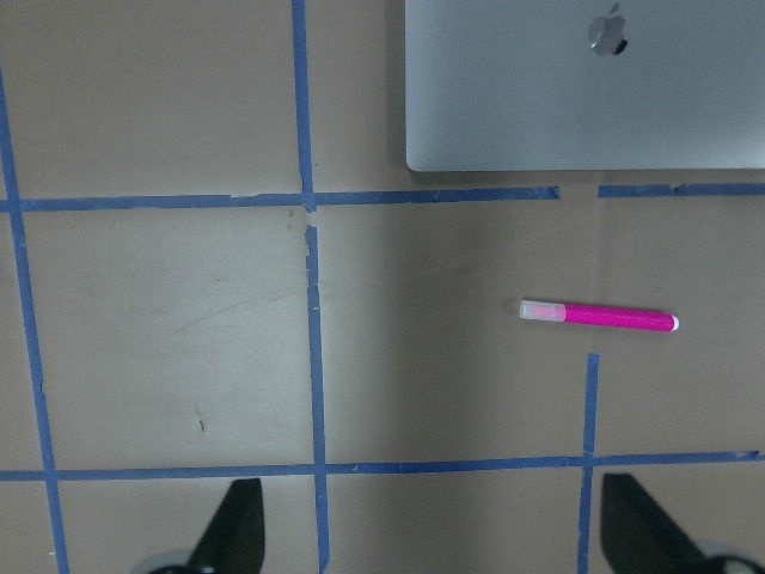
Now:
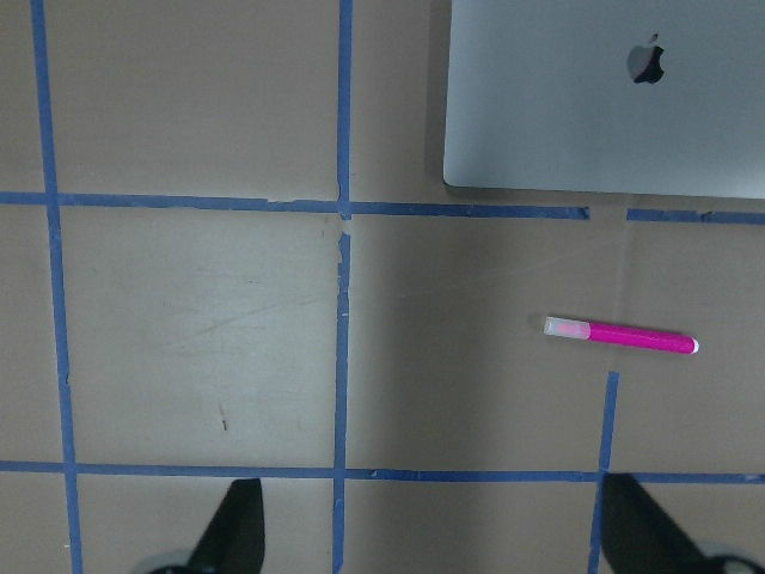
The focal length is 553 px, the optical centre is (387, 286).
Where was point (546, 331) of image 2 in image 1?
[521, 315]
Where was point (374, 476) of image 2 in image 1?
[355, 470]
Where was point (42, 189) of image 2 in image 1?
[4, 196]
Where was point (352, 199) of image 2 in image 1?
[315, 190]
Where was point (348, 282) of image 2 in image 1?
[317, 275]
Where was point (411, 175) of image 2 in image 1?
[375, 162]
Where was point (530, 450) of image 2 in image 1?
[512, 437]
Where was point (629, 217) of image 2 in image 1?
[600, 194]
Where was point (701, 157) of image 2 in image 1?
[670, 128]
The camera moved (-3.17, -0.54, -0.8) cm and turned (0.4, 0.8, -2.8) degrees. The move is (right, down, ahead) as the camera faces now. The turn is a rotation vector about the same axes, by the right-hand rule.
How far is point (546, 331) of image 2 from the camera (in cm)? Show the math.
In image 1: (521, 315)
Lens distortion: small
Corrected for the turn = (521, 315) rotated by (-0.4, -0.8, 2.8) degrees = (511, 325)
Parallax in x = 511 - 546 = -35 px
Pixels from centre = 511 - 387 = 124 px
Depth = (focal length * move right - pixels from centre * move ahead) / parallax = (553 * (-3.17) - 124 * (-0.8)) / (-35) = (-1753.01 - (-99.2)) / (-35) = -1653.81 / (-35) = 47.3 cm
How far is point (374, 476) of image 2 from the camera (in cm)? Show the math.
In image 1: (355, 470)
Lens distortion: small
Corrected for the turn = (355, 470) rotated by (-0.4, -0.8, 2.8) degrees = (338, 473)
Parallax in x = 338 - 374 = -36 px
Pixels from centre = 338 - 387 = -49 px
Depth = (focal length * move right - pixels from centre * move ahead) / parallax = (553 * (-3.17) - (-49) * (-0.8)) / (-36) = (-1753.01 - 39.2) / (-36) = -1792.21 / (-36) = 49.8 cm
